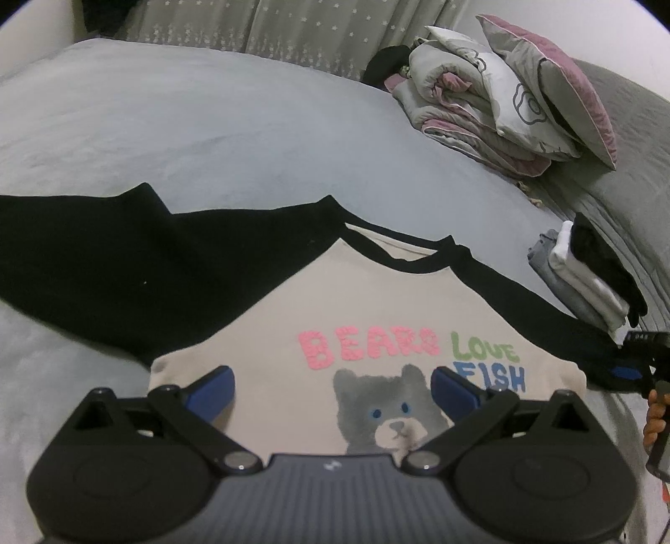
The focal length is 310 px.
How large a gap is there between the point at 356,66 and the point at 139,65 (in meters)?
1.683

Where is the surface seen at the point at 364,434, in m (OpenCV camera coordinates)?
(0.018, 0.078, 0.160)

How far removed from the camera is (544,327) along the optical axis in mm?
305

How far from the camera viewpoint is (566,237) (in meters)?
0.397

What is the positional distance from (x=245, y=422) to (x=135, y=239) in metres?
0.145

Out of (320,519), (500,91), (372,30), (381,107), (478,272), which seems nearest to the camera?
(320,519)

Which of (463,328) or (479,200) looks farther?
(479,200)

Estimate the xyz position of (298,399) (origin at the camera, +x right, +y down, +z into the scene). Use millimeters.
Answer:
(-18, 57, 161)

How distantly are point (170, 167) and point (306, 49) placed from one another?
6.644ft

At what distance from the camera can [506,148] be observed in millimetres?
751

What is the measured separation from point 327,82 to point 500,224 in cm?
76.3

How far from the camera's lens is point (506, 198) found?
23.89 inches

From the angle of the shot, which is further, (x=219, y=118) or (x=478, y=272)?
(x=219, y=118)

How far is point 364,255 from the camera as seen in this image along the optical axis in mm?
265

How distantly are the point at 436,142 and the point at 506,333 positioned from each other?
671 millimetres

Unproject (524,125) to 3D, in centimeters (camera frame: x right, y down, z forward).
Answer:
(51.3, -45.2, 63.0)

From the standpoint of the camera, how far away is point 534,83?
21.87 inches

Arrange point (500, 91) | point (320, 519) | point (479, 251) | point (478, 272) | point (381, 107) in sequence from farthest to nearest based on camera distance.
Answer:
point (381, 107) → point (500, 91) → point (479, 251) → point (478, 272) → point (320, 519)

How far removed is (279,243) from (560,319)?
0.363 meters

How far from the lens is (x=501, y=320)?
281 mm

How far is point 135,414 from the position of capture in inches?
2.87

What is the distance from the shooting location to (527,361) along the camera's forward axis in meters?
0.245

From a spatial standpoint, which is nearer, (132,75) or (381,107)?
(132,75)
